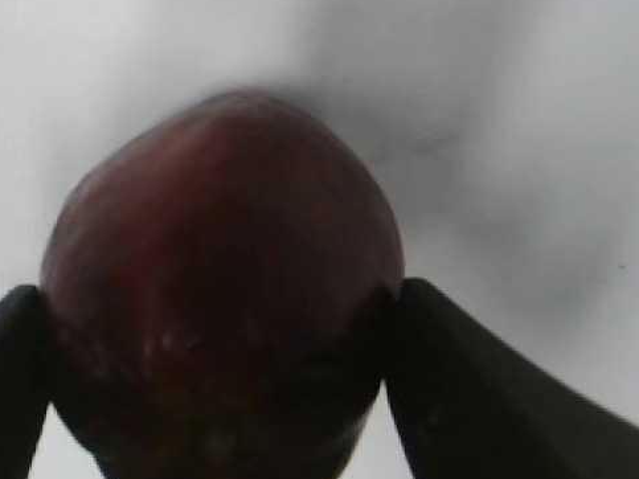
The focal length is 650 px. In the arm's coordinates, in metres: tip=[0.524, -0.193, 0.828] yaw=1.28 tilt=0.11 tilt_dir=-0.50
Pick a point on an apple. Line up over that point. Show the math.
Apple: pixel (220, 238)
Where the gripper would land: (222, 335)
Error right in the image ~ 0.000 m
Error up in the image ~ 0.028 m
Image right, in the arm's axes = (cos(yaw), sin(yaw)) = (cos(1.28), sin(1.28)) = (0.287, 0.958)
Image up, in the arm's axes = (-sin(yaw), cos(yaw)) = (-0.958, 0.287)
Move = error right * image right + error up * image up = 0.000 * (0.287, 0.958) + 0.028 * (-0.958, 0.287) = (-0.027, 0.008) m
Goal = tip + move = (0.524, -0.193) + (-0.027, 0.008) = (0.497, -0.185) m
Distance to move = sqrt((-0.027)**2 + 0.008**2) = 0.028 m
Lined up before moving (within 0.02 m)? 0.028 >= 0.02, so no
